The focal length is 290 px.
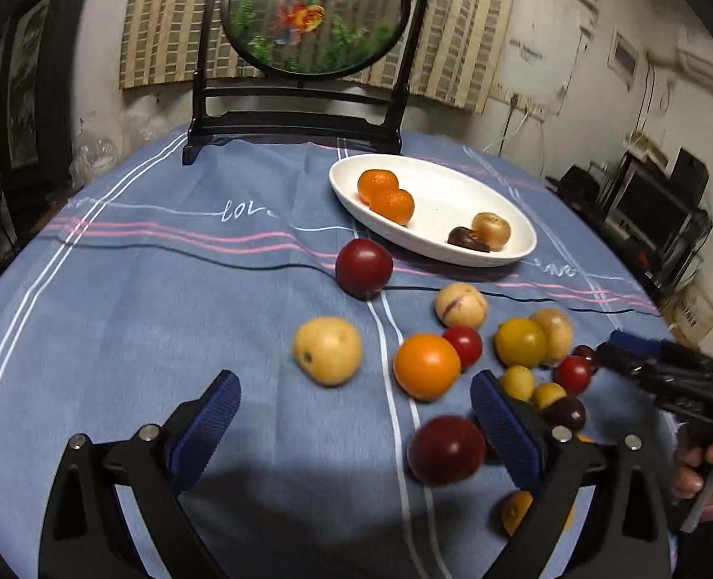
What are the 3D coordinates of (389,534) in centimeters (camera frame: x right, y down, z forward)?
(1.6, 11.8, 10.3)

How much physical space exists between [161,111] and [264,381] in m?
1.28

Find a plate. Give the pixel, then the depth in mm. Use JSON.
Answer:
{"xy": [521, 235], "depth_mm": 315}

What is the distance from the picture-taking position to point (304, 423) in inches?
5.58

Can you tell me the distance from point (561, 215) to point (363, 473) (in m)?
0.57

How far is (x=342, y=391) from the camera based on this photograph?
16.1cm

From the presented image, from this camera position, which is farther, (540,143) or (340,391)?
(540,143)

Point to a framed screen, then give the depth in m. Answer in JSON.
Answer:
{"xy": [307, 121], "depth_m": 0.437}

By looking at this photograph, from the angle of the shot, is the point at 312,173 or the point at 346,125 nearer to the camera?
the point at 312,173

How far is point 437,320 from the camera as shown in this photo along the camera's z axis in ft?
0.72

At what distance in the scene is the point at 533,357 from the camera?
6.94 inches

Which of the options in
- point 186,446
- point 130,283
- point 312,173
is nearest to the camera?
point 186,446

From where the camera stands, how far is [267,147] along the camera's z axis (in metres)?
0.43

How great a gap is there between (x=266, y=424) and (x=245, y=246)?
153 mm

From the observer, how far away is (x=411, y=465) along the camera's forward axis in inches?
4.83

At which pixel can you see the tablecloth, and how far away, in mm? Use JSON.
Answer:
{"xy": [164, 321], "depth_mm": 164}

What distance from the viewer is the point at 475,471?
11.4 cm

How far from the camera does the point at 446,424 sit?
0.12m

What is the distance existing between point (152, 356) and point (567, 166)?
1.73 m

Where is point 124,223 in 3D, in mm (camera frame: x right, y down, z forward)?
(-233, -67, 220)
